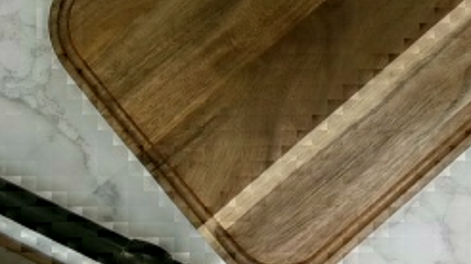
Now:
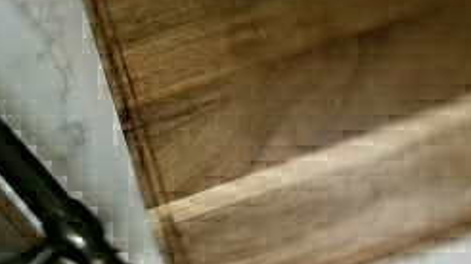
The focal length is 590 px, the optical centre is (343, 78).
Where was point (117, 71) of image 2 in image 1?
[124, 123]
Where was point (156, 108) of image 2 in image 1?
[169, 141]
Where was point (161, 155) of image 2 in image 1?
[190, 179]
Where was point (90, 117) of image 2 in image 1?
[117, 173]
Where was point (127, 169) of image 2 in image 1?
[166, 203]
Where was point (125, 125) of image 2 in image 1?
[149, 166]
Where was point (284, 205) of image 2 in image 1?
[311, 178]
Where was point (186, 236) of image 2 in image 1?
[240, 236]
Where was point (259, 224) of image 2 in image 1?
[297, 202]
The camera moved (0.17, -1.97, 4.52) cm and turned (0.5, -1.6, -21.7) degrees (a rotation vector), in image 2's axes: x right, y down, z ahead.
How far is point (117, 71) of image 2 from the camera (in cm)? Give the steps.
Same point in image 1: (124, 123)
Lens distortion: small
Corrected for the turn = (124, 123) rotated by (-0.5, 1.6, 21.7) degrees = (140, 47)
Disparity in y = 47 - 71 = -24 px
Pixels from centre = 47 - 78 = -31 px
Depth = (focal length × move down - pixels from centre × move ahead) / disparity = (590 × (-1.97) - (-31) × 4.52) / (-24) = (-1162.3 - (-140.12)) / (-24) = -1022.18 / (-24) = 42.6 cm
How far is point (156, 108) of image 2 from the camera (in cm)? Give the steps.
Same point in image 1: (169, 141)
Lens distortion: small
Corrected for the turn = (169, 141) rotated by (-0.5, 1.6, 21.7) degrees = (175, 80)
Disparity in y = 80 - 108 = -28 px
Pixels from centre = 80 - 78 = 2 px
Depth = (focal length × move down - pixels from centre × move ahead) / disparity = (590 × (-1.97) - 2 × 4.52) / (-28) = (-1162.3 - 9.04) / (-28) = -1171.34 / (-28) = 41.8 cm
